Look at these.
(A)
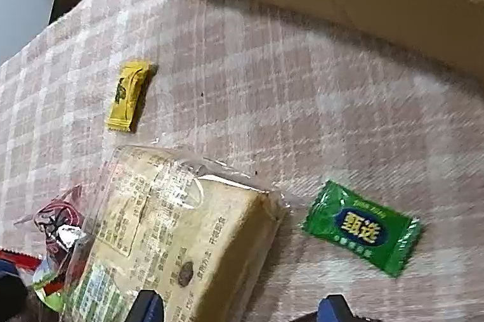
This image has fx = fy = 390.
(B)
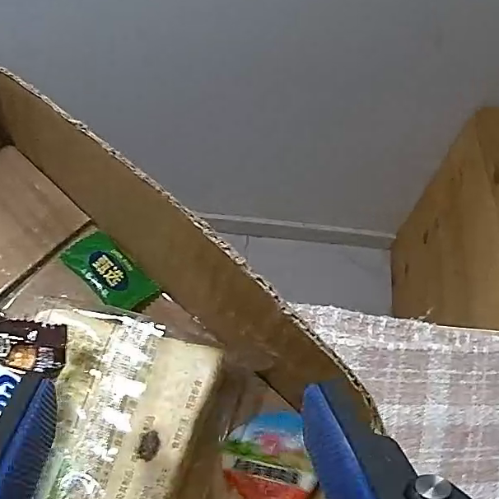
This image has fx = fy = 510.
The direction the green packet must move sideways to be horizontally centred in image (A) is left.
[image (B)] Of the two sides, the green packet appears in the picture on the left.
